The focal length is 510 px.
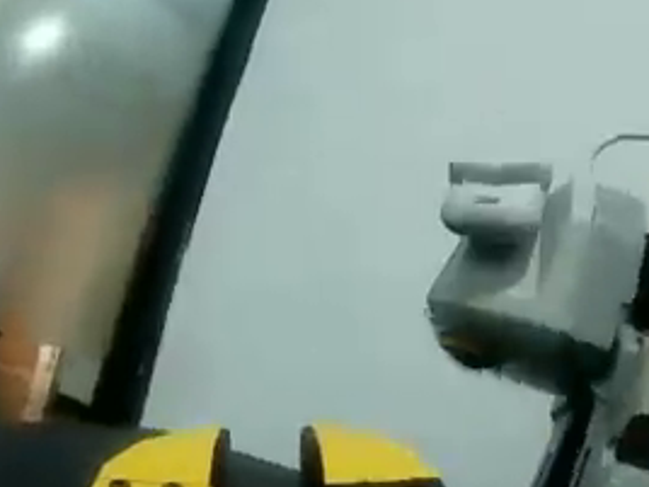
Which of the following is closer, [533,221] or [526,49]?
[533,221]

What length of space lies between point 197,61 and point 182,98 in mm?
73

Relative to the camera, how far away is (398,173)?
0.742 metres

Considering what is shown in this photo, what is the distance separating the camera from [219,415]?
69.8 cm

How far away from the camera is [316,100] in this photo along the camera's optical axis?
2.674ft

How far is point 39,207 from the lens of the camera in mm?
538

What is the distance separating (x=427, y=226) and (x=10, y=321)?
555 millimetres

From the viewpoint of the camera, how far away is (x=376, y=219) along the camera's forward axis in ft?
2.395

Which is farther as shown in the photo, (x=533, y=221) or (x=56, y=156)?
(x=56, y=156)

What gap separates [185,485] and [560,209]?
0.486ft

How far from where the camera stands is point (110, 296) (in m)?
0.693

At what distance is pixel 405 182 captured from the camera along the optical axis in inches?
28.94

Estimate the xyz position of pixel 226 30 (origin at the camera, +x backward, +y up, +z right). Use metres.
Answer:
(-0.870, 0.389, -0.176)

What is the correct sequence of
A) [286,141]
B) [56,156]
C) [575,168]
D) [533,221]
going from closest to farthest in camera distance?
[533,221], [56,156], [575,168], [286,141]

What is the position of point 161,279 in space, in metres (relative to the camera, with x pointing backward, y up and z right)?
(-0.761, -0.058, -0.250)

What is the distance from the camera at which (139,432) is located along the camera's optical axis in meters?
0.569

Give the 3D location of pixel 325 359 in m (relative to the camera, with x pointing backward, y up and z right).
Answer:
(-0.688, -0.158, 0.003)

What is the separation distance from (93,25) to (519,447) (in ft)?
2.507

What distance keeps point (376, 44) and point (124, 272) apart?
0.550 meters

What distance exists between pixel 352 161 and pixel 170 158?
288 mm

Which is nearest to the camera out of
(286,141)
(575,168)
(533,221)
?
(533,221)

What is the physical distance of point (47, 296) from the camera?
56.9cm
